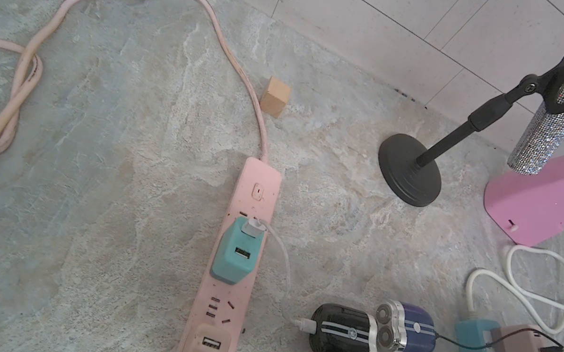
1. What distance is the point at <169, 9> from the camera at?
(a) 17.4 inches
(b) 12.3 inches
a
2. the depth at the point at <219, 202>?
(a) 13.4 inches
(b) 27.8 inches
a
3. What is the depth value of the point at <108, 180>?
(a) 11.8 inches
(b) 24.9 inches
a
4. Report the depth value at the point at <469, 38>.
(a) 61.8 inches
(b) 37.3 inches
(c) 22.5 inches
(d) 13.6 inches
c
